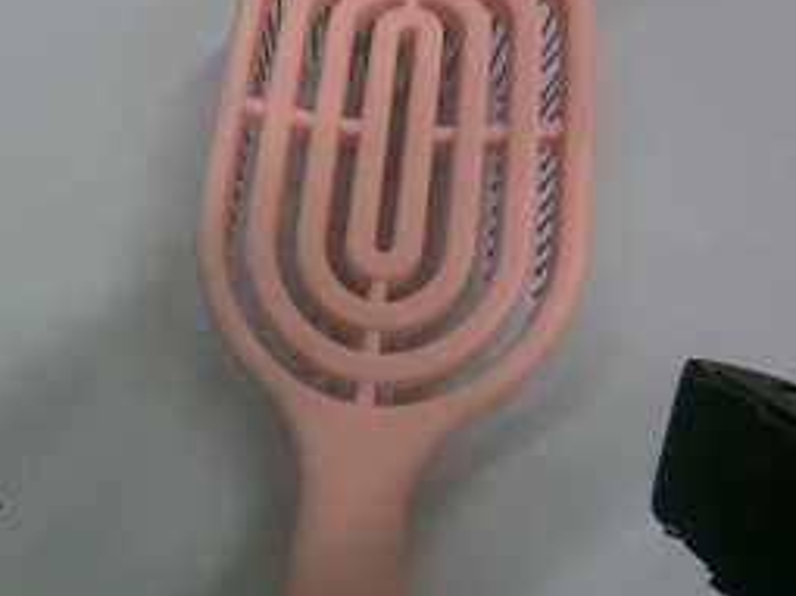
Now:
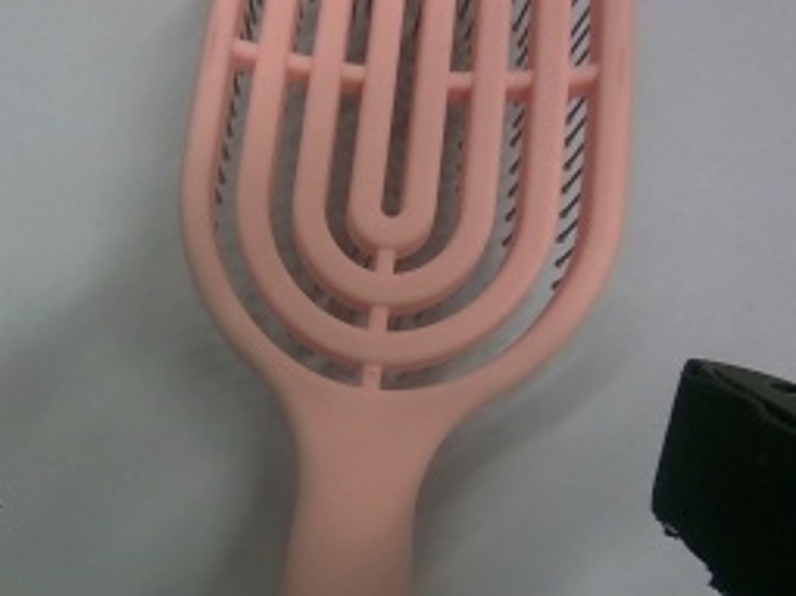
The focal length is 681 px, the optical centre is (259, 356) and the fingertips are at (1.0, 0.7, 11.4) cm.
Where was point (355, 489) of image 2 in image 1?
[350, 499]
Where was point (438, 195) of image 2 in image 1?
[425, 233]
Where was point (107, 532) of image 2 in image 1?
[117, 539]
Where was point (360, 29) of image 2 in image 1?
[357, 87]
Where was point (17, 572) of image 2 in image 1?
[27, 577]
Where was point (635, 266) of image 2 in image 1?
[607, 298]
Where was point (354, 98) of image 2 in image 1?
[351, 148]
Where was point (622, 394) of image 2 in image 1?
[596, 413]
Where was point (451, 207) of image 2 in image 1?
[437, 244]
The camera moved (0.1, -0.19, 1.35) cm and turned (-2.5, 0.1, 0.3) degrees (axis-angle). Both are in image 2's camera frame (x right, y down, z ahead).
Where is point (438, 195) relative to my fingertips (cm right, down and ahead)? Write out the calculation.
Same point in image 1: (425, 233)
Lens distortion: small
Corrected for the turn = (425, 233) rotated by (2.5, -0.1, -0.3) degrees = (424, 201)
Disparity in x = 424 - 438 = -14 px
Pixels from centre = 424 - 259 = 165 px
Depth = (focal length × move right - pixels from centre × move ahead) / disparity = (681 × 0.1 - 165 × 1.35) / (-14) = (68.1 - 222.75) / (-14) = -154.65 / (-14) = 11.0 cm
Right of the camera = (x - centre x) × depth / focal length = (438 - 259) × 11.0 / 681 = 2.9 cm
Down from the camera = (y - centre y) × depth / focal length = (195 - 356) × 11.0 / 681 = -2.6 cm
From the fingertips = (right, down, depth) - fingertips = (2.9, -2.6, 11.0) - (1.0, 0.7, 11.4) = (1.9, -3.3, -0.4) cm
Would closing now pinch that exact spot? no
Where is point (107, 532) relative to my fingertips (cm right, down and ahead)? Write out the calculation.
Same point in image 1: (117, 539)
Lens distortion: small
Corrected for the turn = (117, 539) rotated by (2.5, -0.1, -0.3) degrees = (118, 508)
Disparity in y = 508 - 532 = -24 px
Pixels from centre = 508 - 356 = 152 px
Depth = (focal length × move down - pixels from centre × move ahead) / disparity = (681 × (-0.19) - 152 × 1.35) / (-24) = (-129.39 - 205.2) / (-24) = -334.59 / (-24) = 13.9 cm
Right of the camera = (x - centre x) × depth / focal length = (107 - 259) × 13.9 / 681 = -3.1 cm
Down from the camera = (y - centre y) × depth / focal length = (532 - 356) × 13.9 / 681 = 3.6 cm
From the fingertips = (right, down, depth) - fingertips = (-3.1, 3.6, 13.9) - (1.0, 0.7, 11.4) = (-4.1, 2.9, 2.5) cm
Would closing now pinch that exact spot? no
